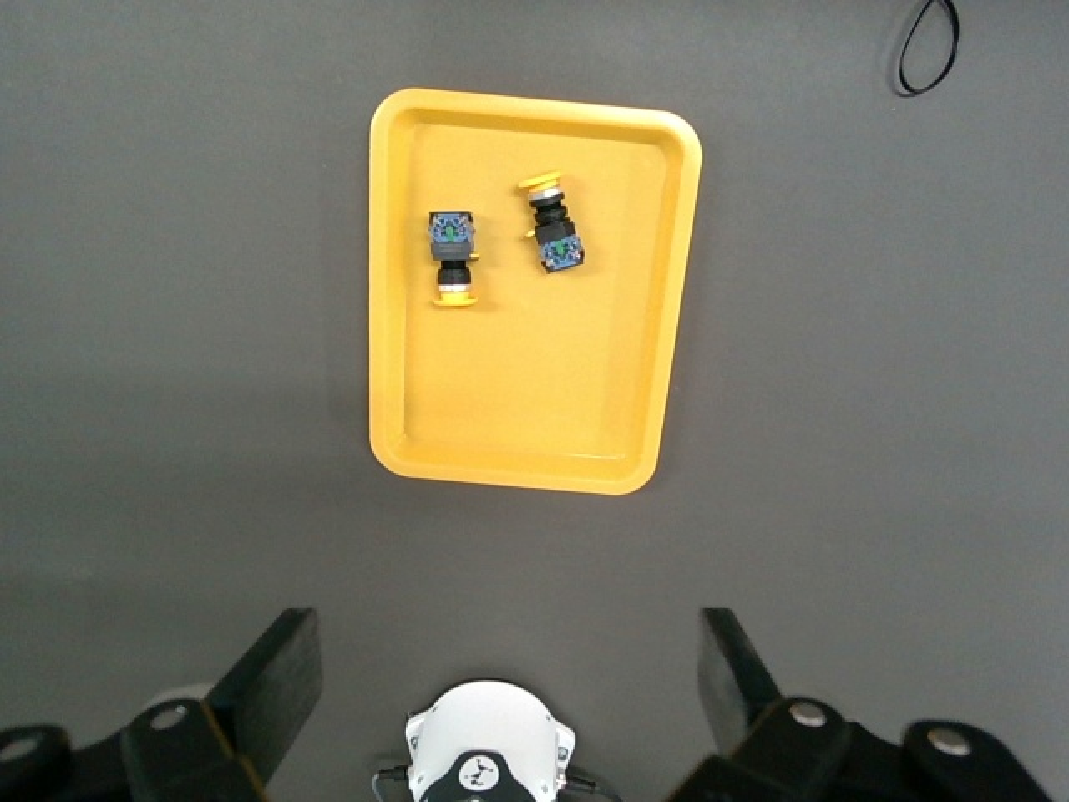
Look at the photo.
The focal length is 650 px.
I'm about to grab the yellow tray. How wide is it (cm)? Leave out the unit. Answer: 26.6
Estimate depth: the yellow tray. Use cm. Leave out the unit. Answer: 60.7
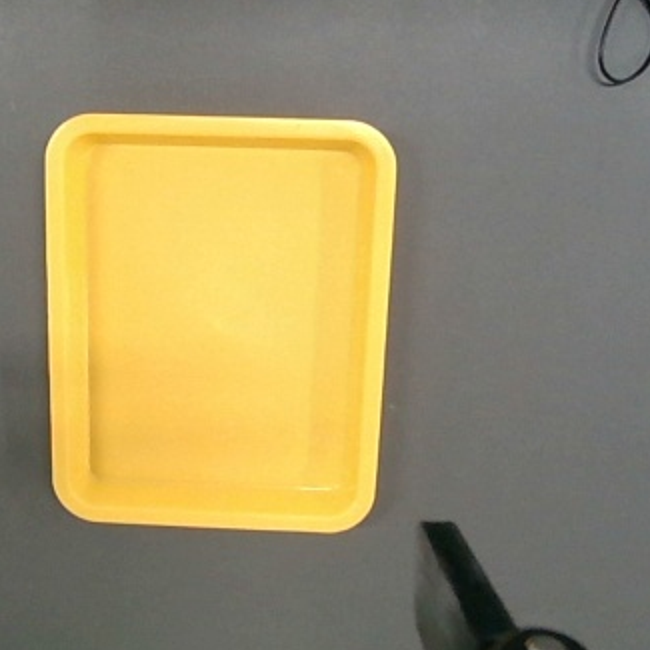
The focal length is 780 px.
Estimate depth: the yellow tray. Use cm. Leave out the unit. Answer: 62.4
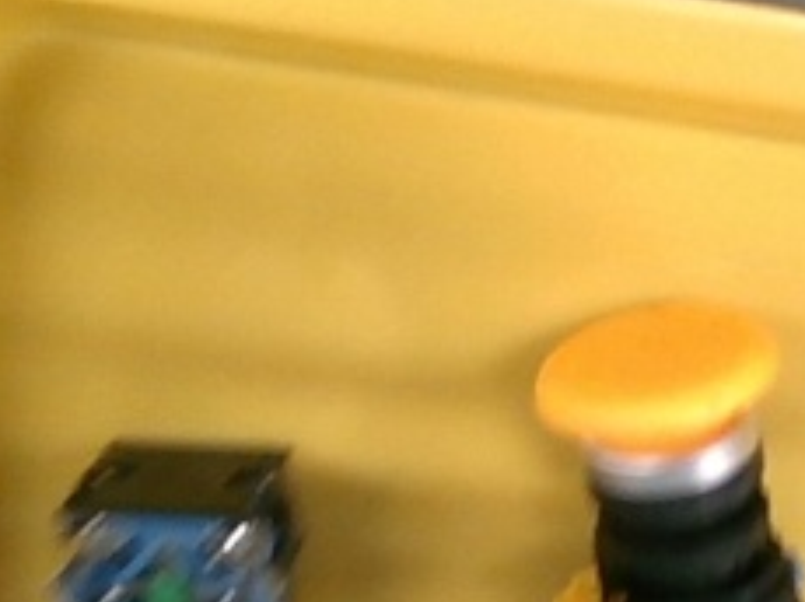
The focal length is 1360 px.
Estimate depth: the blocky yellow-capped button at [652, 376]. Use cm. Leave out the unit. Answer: 21.2
